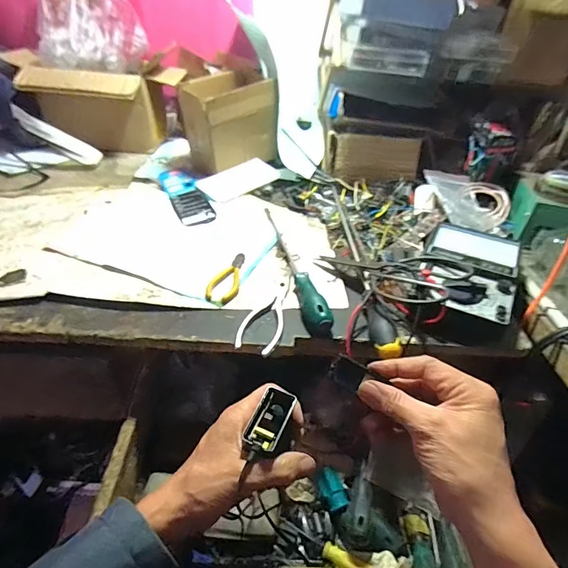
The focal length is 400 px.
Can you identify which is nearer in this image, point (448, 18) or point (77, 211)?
point (448, 18)

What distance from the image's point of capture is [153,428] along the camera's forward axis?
0.508m

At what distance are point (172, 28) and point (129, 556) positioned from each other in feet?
2.973

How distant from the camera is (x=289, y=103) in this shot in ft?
2.993

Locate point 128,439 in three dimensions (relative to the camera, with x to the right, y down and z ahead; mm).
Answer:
(-172, 172, 446)

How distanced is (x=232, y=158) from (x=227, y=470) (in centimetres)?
55.6

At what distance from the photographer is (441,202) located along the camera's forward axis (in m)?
0.600

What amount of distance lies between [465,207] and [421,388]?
0.370 meters

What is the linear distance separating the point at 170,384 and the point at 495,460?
381 millimetres

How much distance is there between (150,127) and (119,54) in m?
0.150

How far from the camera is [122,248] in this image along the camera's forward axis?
0.558 metres

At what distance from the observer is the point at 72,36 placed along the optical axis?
0.725 m

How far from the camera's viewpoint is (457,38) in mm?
608

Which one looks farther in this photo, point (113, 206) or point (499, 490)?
point (113, 206)

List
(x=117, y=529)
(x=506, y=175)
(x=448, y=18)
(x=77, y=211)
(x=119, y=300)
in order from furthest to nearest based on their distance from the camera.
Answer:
(x=506, y=175) > (x=77, y=211) > (x=448, y=18) > (x=119, y=300) > (x=117, y=529)

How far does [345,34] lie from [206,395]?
59.8cm

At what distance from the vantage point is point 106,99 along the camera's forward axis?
721 mm

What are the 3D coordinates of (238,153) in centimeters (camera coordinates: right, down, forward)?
(-8.2, -23.6, 72.8)

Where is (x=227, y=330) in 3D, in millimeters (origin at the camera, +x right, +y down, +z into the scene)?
(-63, 52, 451)

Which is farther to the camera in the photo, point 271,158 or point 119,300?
point 271,158

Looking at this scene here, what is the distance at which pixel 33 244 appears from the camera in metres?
0.568

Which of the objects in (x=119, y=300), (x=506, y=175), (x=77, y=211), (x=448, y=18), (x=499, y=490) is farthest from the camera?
(x=506, y=175)

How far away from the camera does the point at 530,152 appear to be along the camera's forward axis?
0.686 meters
